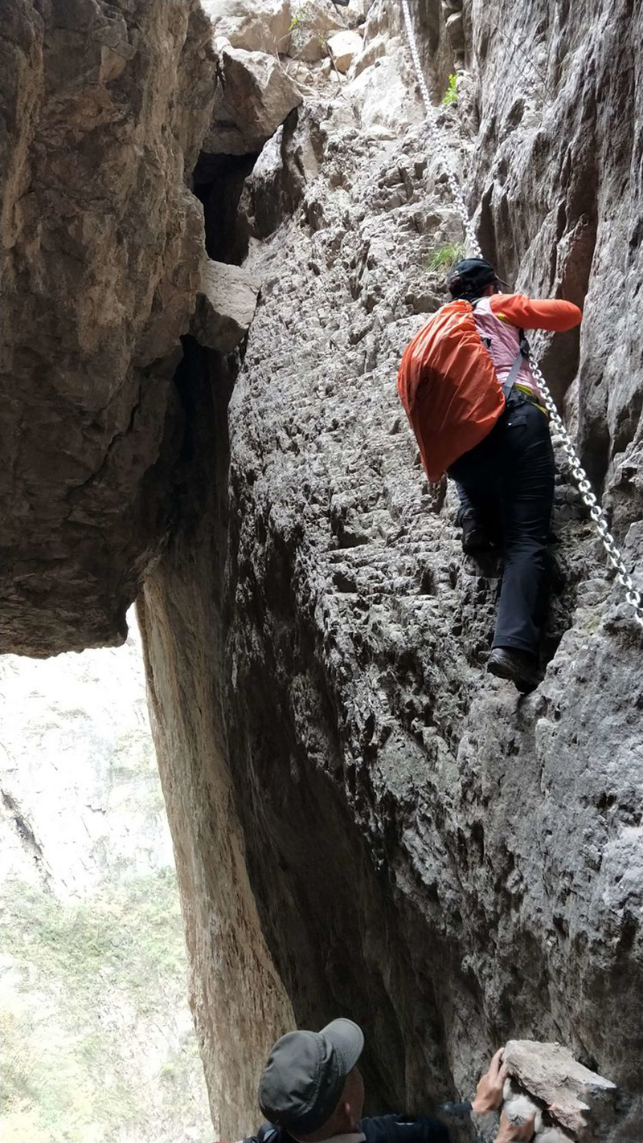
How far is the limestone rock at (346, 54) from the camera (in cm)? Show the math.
Edge pixels: (358, 34), (336, 69)
Physical size ≈ 33.2 cm
Size in pixels = √((358 - 336)² + (69 - 34)²) = 41 px
Focal length ≈ 890 px
Depth = focal length × physical size / size in pixels = 890 × 33.2 / 41 = 720.7 cm
